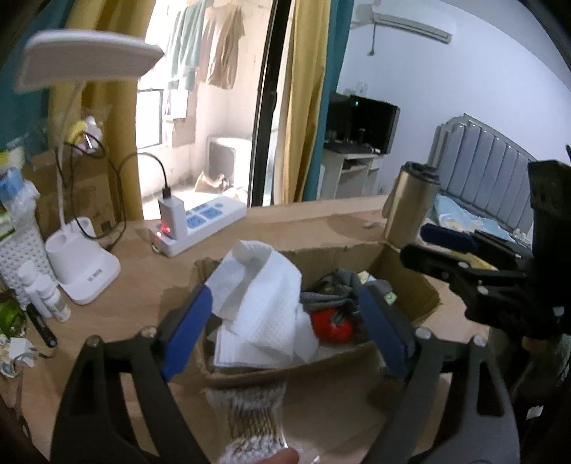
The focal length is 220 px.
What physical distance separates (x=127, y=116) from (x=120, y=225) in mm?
222

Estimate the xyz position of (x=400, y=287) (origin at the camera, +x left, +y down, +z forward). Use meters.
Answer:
(-0.161, 0.079, 0.267)

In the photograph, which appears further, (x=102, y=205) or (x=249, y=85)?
(x=249, y=85)

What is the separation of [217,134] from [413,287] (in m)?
2.326

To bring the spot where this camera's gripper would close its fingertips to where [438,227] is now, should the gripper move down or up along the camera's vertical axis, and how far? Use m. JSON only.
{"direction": "up", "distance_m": 0.038}

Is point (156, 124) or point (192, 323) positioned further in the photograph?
point (156, 124)

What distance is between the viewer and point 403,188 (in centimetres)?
35.6

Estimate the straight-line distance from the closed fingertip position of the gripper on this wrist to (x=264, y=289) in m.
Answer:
0.069

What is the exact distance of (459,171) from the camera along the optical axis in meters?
1.516

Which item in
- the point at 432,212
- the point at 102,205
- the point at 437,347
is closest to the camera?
the point at 437,347

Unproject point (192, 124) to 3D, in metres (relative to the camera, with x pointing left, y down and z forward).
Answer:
(0.974, -1.138, 1.991)

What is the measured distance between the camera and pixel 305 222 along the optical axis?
0.446 metres

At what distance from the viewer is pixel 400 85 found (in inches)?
58.77

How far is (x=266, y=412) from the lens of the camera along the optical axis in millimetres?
127

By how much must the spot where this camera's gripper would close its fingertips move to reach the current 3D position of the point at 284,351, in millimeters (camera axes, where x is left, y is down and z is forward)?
(-1, 57, 19)

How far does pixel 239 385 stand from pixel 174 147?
2.367 metres

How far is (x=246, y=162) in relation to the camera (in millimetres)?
2120

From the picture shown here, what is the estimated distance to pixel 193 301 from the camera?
0.092 metres

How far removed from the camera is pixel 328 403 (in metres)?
0.160

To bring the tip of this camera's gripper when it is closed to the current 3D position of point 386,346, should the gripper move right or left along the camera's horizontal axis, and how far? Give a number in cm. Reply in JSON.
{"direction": "right", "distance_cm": 4.2}

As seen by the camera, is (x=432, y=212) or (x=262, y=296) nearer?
(x=262, y=296)

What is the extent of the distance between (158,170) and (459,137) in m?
2.970

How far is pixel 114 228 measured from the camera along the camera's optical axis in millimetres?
320

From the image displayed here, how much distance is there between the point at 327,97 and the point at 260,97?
14.09 inches

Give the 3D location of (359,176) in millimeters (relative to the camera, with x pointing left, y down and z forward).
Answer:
(-573, -416, 1564)

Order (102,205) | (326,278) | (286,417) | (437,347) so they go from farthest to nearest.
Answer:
(102,205) > (326,278) > (286,417) > (437,347)

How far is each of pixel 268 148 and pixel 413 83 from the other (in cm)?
157.3
